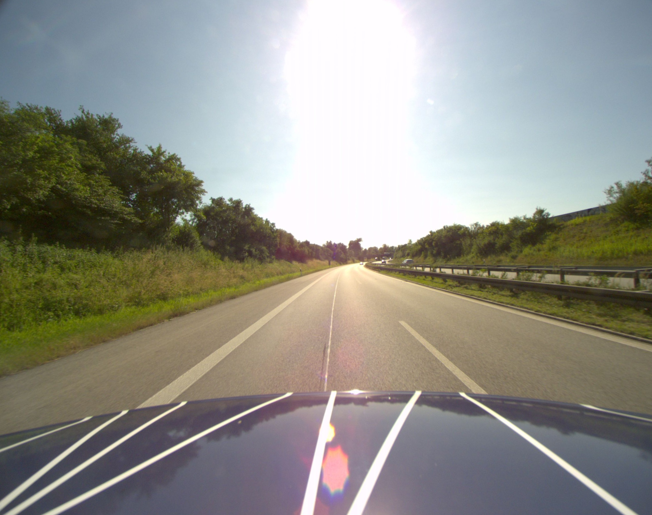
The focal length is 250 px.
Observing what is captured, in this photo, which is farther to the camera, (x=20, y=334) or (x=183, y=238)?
(x=183, y=238)

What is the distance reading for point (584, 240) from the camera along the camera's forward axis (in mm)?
25441

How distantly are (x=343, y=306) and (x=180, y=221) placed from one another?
24.1 metres

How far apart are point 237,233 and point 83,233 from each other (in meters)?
22.4

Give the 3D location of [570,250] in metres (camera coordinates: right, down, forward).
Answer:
(25.65, -0.68, 25.38)

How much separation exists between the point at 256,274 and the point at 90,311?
1800 cm

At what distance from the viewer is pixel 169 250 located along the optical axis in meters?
18.3

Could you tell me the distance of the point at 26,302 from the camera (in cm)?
743

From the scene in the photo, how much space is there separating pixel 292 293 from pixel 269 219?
30784 mm

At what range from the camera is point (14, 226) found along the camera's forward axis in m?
10.8

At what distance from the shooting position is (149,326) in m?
7.03

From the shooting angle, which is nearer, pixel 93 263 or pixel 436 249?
pixel 93 263

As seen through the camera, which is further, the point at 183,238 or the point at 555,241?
the point at 555,241

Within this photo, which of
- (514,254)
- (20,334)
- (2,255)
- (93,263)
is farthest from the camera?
(514,254)

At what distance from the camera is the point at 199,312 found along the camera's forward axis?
30.4 ft

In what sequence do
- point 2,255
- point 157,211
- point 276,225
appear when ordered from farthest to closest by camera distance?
point 276,225, point 157,211, point 2,255

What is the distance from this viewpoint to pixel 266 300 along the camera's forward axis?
11794 mm

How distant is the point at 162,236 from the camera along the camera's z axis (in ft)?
64.6

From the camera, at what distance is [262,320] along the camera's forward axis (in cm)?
754

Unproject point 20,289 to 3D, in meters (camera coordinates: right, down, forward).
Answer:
(-9.37, 1.01, 7.97)

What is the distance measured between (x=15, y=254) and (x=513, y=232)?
4887cm

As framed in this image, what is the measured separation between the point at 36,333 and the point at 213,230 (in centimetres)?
2316

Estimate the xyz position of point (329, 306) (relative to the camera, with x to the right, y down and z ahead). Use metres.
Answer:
(0.15, 1.92, 9.64)
